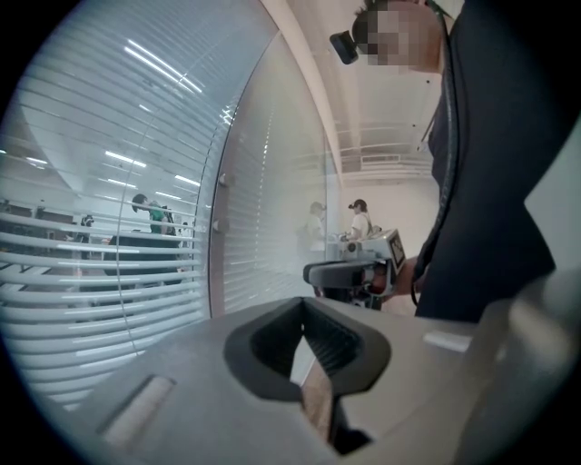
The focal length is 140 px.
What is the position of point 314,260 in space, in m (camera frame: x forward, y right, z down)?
(0.953, 0.141, 0.209)

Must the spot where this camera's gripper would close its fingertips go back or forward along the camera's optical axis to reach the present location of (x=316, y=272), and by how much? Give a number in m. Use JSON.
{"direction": "forward", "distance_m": 0.051}

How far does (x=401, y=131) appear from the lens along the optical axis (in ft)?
6.721

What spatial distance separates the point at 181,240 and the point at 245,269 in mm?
192

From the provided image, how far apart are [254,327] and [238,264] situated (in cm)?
30.7

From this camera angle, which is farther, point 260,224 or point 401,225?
point 401,225

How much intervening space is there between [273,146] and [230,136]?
0.743 ft

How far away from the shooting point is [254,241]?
1.321 feet

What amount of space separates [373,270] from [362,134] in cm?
339.5

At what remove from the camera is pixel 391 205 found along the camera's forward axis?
9.199 ft

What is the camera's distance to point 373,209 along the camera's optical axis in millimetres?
2945

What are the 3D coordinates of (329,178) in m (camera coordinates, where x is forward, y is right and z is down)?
(1.521, 0.414, -0.614)

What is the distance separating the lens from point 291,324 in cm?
8.7

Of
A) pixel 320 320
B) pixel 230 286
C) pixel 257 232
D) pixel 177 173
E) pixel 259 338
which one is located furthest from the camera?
pixel 257 232

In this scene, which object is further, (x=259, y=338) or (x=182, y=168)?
(x=182, y=168)

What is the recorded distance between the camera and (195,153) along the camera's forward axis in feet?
0.745

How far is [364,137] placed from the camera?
249.6cm

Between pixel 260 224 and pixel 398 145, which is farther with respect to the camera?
pixel 398 145

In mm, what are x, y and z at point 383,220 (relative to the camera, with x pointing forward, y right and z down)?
(2837, 2047, -244)

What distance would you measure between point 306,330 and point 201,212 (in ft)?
0.925

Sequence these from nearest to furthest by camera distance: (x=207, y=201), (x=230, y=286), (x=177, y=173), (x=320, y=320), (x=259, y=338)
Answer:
1. (x=259, y=338)
2. (x=320, y=320)
3. (x=177, y=173)
4. (x=207, y=201)
5. (x=230, y=286)

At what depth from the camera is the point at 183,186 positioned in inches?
8.46

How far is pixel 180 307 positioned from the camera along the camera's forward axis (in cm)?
19.8

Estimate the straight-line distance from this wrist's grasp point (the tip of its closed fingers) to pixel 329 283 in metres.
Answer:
0.062

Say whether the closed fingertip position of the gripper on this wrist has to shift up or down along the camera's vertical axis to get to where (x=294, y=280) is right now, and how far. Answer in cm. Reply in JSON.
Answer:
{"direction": "down", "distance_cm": 19.4}

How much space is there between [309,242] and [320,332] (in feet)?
2.564

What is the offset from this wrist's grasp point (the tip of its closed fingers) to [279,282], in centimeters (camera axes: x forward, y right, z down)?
(41.8, -7.0, 15.6)
